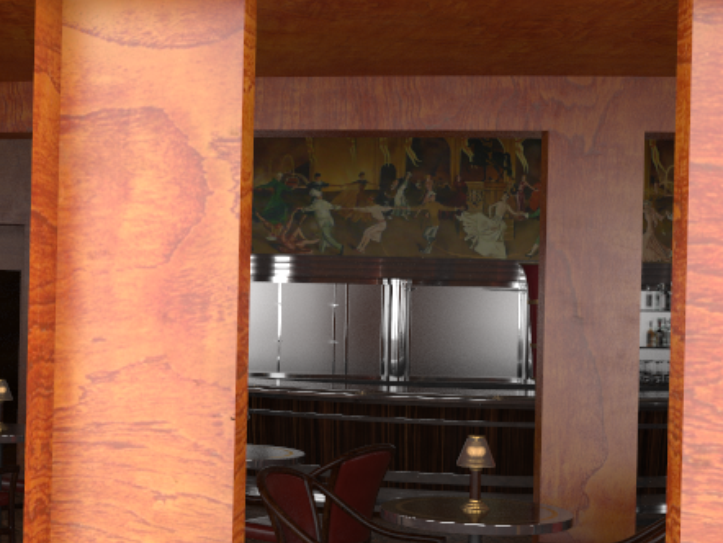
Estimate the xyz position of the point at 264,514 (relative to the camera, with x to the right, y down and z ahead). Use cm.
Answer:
(-80, 201, 1193)

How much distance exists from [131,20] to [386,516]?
2343mm

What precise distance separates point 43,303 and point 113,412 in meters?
0.27

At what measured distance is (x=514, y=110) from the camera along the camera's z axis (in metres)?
5.41

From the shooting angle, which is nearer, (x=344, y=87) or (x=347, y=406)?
(x=344, y=87)

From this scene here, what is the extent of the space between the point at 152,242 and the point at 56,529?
0.64 meters

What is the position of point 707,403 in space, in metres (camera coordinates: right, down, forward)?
(0.67, 0.26, 2.92)

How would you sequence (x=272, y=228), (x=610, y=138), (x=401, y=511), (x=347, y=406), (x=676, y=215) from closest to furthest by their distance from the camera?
(x=676, y=215)
(x=401, y=511)
(x=610, y=138)
(x=347, y=406)
(x=272, y=228)

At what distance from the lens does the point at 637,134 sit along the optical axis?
540 cm

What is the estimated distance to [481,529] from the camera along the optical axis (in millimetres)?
4641

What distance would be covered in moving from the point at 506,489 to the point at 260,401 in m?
2.19

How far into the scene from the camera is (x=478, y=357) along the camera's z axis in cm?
1520

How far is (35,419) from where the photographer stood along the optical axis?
2.91 meters

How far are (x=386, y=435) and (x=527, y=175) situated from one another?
13.3ft

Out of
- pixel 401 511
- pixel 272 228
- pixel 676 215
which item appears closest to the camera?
pixel 676 215

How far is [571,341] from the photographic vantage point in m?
5.39

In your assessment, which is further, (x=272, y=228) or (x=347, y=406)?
(x=272, y=228)

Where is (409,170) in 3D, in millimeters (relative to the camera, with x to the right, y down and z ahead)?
(481, -1023, 14926)

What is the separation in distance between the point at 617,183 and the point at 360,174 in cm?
953

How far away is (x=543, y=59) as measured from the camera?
503cm

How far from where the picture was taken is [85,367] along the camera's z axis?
9.87ft

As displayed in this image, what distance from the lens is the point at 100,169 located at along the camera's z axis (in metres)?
3.01

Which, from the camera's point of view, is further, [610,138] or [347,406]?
[347,406]
